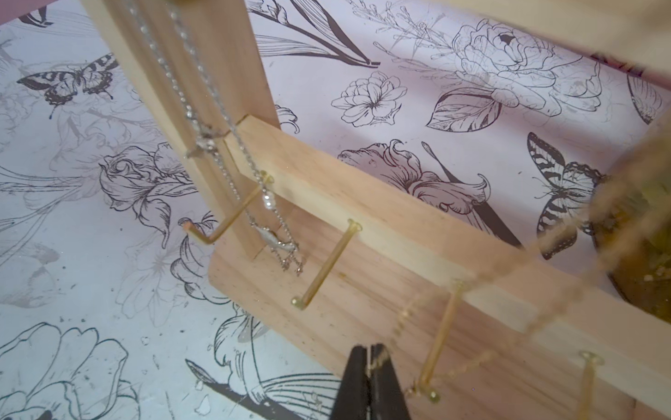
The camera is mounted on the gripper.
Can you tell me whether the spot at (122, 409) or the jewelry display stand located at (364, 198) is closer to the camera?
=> the jewelry display stand located at (364, 198)
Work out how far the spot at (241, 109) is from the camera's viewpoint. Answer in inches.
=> 4.6 in
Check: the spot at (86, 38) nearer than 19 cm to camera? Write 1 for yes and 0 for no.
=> 0
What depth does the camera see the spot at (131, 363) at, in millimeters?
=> 180 mm
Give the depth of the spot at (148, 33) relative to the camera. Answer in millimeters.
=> 79 mm
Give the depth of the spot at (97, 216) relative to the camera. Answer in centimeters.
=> 22.4 cm
